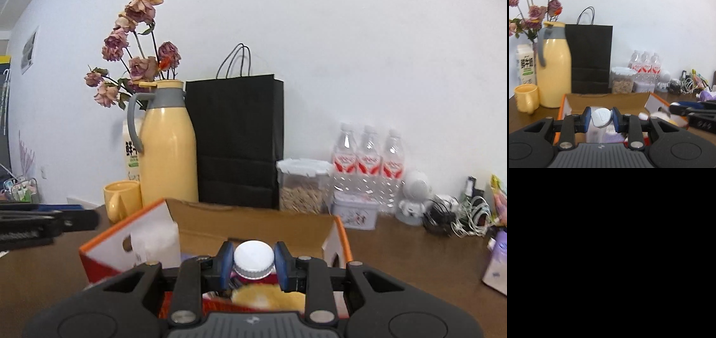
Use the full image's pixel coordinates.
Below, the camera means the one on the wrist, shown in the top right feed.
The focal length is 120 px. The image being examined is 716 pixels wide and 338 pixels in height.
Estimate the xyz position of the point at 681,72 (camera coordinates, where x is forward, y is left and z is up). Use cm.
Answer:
(78.2, -50.6, 7.8)

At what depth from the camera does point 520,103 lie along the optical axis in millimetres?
324

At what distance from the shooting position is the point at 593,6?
549 millimetres

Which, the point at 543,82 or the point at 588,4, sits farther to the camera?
the point at 588,4

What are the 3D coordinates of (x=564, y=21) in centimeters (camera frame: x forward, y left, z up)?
(54.2, 25.1, 33.3)

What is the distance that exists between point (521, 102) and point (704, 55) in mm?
1223

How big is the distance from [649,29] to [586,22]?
363 millimetres

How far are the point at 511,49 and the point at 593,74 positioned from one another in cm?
53.8

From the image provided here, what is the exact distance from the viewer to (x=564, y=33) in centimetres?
39.4

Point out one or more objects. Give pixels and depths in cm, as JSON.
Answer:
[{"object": "milk carton", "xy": [525, 64], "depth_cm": 41.0}, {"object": "black paper bag", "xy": [589, 59], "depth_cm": 52.6}, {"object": "cereal container", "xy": [622, 80], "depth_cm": 56.4}, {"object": "small white rounded case", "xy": [601, 117], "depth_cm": 13.6}, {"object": "open orange cardboard box", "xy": [607, 101], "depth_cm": 42.6}, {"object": "yellow mug", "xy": [526, 98], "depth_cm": 31.0}]

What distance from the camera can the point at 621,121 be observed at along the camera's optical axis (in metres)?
0.11

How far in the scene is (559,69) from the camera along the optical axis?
38.4 cm

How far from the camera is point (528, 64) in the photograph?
41.8 centimetres

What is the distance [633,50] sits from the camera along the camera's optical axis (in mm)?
667

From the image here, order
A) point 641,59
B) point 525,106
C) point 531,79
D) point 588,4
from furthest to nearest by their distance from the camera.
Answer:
point 641,59 → point 588,4 → point 531,79 → point 525,106

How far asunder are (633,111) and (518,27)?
1.983 ft

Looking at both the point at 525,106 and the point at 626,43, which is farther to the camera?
the point at 626,43

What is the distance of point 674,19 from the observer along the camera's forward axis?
2.144 feet
